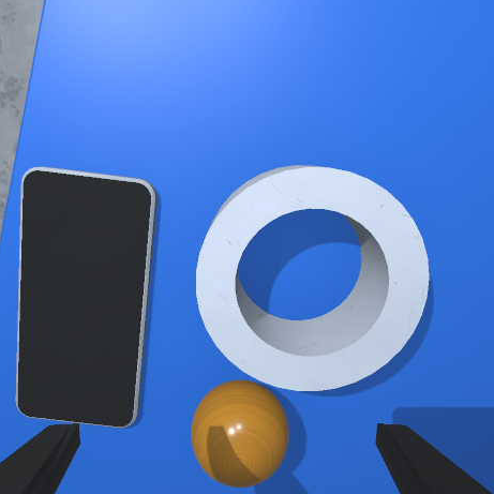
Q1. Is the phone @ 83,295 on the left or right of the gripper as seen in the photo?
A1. left

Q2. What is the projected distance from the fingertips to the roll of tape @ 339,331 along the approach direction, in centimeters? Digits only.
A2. 10.7

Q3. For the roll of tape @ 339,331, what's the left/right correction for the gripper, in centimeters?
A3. right: 6.0

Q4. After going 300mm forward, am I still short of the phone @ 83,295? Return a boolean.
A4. false

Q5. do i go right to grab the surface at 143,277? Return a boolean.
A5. false

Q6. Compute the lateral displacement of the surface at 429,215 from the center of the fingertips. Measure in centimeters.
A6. right: 11.8

